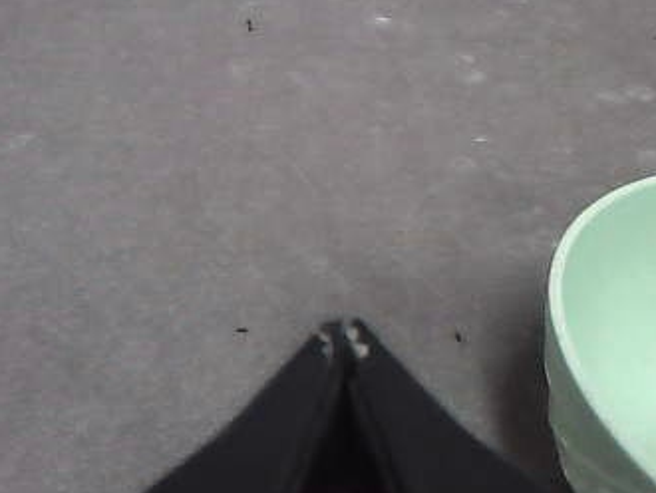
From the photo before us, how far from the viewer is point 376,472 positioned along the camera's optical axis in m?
0.095

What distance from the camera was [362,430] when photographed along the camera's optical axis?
10.3cm

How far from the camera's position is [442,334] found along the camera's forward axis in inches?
12.28

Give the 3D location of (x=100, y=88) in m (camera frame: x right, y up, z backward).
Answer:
(-0.111, 0.077, -0.439)

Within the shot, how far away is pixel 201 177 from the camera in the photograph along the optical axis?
38.0 cm

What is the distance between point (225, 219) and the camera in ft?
1.174

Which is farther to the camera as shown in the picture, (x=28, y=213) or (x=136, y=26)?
(x=136, y=26)

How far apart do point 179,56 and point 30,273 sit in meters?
0.183

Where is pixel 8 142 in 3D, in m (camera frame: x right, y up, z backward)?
(-0.140, 0.046, -0.396)

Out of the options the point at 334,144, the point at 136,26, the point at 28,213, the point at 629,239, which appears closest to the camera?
the point at 629,239

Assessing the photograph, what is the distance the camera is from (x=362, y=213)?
0.366 meters

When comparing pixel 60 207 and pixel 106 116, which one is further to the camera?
pixel 106 116

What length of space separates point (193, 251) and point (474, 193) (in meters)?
0.122

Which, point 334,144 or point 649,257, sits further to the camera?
point 334,144

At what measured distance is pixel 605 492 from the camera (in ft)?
0.638

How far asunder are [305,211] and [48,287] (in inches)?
4.05

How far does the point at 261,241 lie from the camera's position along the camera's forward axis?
0.349 meters

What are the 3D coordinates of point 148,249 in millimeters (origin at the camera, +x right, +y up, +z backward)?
(-67, -1, -341)

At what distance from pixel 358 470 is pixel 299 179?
0.280 m

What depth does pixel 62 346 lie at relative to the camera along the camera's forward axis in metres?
0.299

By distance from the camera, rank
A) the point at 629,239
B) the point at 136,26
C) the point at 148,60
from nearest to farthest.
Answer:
the point at 629,239, the point at 148,60, the point at 136,26

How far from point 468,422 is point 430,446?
0.195 meters

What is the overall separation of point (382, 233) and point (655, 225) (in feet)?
0.396
